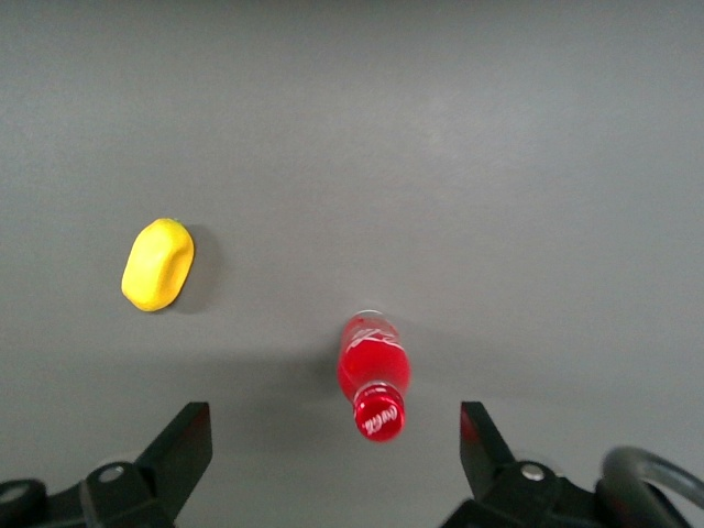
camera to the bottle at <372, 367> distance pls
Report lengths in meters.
Relative to the camera, the bottle at <372, 367> sits at a depth of 0.246 m.
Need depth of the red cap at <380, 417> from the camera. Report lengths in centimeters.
From where the picture was taken, the red cap at <380, 417> is about 20.6 cm away.
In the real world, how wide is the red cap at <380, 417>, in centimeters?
The red cap at <380, 417> has a width of 2.4 cm.
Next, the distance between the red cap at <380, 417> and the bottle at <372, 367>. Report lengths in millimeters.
The straight-line distance between the red cap at <380, 417> and the bottle at <372, 367> is 43 mm.
